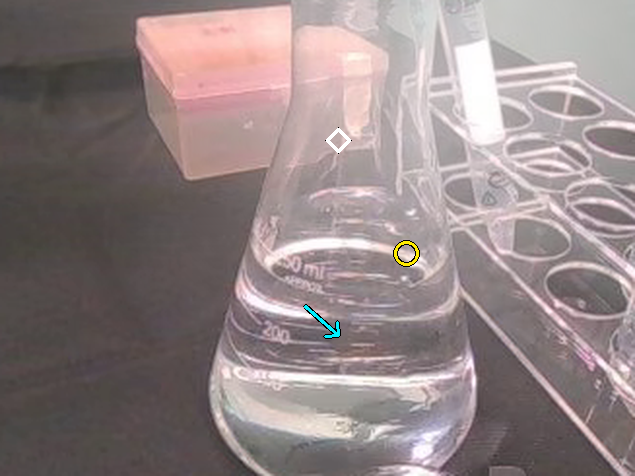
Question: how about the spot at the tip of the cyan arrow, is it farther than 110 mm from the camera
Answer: Yes

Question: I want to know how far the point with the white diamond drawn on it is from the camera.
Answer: 188 mm

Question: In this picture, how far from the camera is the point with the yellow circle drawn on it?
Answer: 202 mm

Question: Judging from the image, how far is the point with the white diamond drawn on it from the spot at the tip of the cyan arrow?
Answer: 52 mm

